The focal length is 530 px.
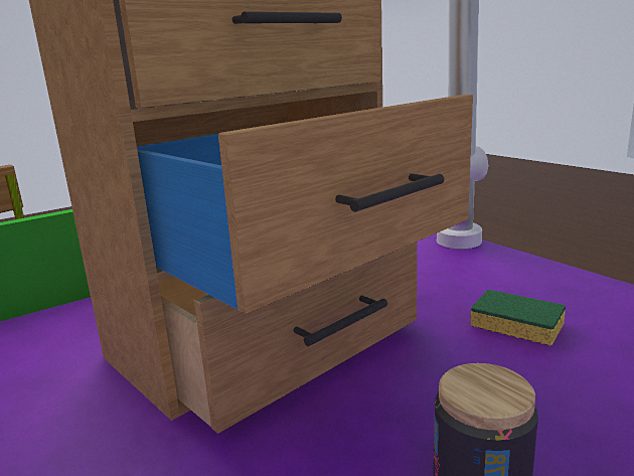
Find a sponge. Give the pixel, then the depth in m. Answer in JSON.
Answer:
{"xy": [518, 316], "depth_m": 0.737}

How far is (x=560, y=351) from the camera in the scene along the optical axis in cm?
70.3

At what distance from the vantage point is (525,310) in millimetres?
752

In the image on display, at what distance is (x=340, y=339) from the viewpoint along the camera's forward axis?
0.67 m

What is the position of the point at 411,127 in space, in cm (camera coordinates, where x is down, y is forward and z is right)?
(-11.5, 55.6, 9.8)

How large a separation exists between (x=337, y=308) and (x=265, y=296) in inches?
8.06

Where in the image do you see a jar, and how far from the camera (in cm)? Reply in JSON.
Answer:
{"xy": [484, 424], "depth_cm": 42.9}

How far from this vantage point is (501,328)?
75.0cm

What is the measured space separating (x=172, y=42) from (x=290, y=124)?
159 millimetres

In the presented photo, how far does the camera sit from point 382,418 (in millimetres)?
595

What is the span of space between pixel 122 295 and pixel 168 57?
0.28 m

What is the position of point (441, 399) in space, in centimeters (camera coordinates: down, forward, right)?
(13.9, 46.1, 10.7)

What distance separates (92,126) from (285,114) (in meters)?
0.38

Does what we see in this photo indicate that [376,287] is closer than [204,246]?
No

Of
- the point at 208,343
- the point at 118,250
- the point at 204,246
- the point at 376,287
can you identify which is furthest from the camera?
the point at 376,287

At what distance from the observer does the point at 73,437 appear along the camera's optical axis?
593 millimetres

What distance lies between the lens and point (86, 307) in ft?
2.99

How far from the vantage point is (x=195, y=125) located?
0.77 meters
